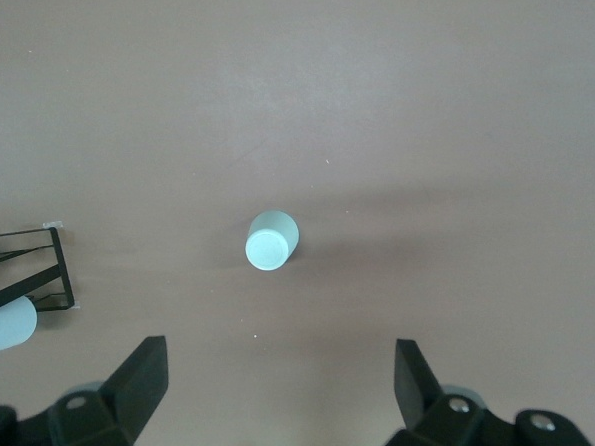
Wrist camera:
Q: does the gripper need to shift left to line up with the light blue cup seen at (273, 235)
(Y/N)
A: Y
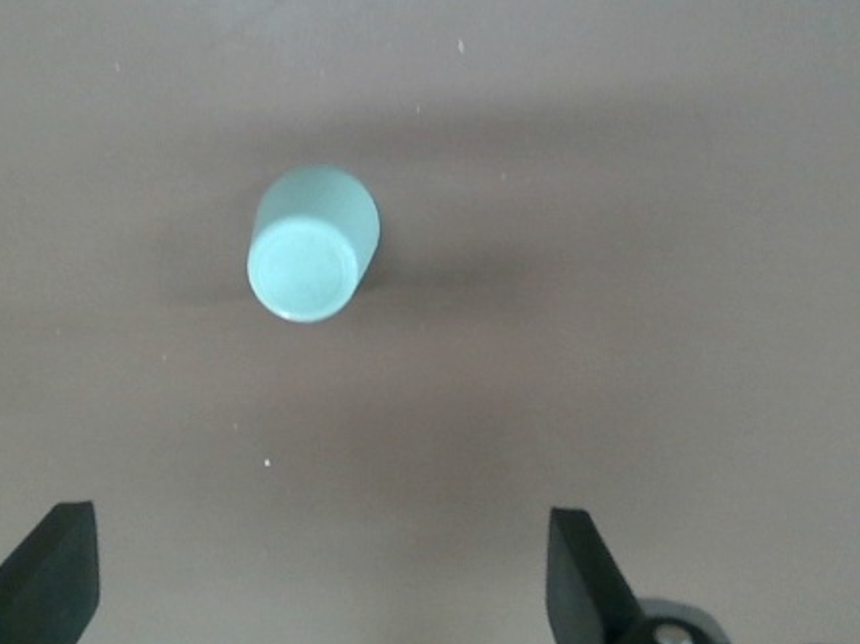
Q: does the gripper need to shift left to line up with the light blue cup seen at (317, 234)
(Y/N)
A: Y
